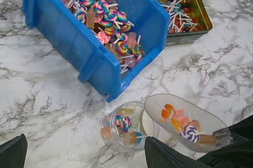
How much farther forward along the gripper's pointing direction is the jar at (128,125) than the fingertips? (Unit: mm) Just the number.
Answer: 149
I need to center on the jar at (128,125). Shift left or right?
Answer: right
